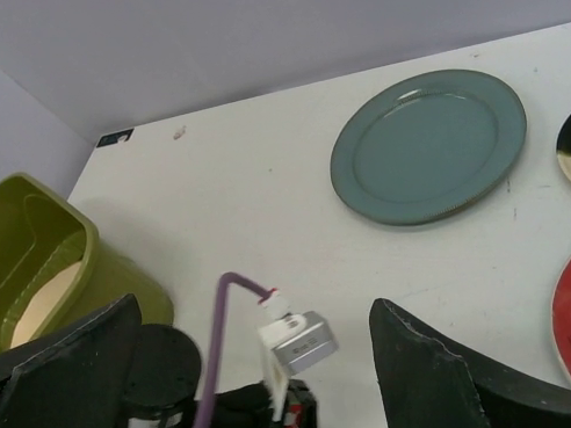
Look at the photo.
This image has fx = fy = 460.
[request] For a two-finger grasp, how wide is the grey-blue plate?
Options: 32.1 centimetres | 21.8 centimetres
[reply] 21.8 centimetres
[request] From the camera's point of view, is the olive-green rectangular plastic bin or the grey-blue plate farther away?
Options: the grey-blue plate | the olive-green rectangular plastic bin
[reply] the olive-green rectangular plastic bin
